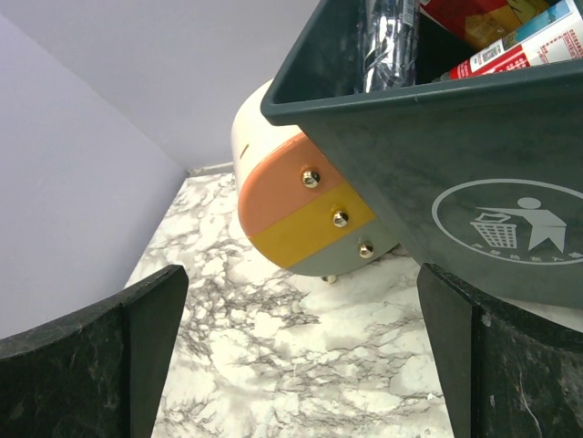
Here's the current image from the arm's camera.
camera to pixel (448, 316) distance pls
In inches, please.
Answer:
4.4 inches.
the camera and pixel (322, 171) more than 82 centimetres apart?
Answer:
No.
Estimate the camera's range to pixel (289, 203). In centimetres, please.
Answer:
46.3 centimetres.
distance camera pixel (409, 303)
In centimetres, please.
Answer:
51.5 centimetres.
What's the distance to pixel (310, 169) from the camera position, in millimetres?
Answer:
434 millimetres.
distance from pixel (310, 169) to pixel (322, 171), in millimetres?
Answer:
14 millimetres.
